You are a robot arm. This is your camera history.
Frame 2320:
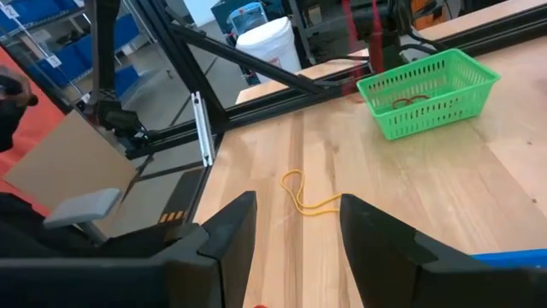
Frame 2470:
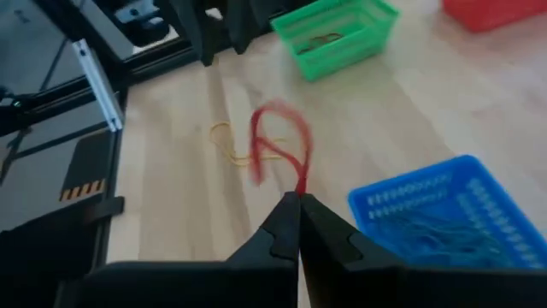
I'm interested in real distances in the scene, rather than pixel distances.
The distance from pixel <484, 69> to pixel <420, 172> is 22 centimeters.
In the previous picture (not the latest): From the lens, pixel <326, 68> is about 65 centimeters away.
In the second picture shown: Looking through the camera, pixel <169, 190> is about 37 centimeters away.
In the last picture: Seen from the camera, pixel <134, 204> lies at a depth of 37 centimeters.
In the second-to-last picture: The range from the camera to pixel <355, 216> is 9 centimeters.
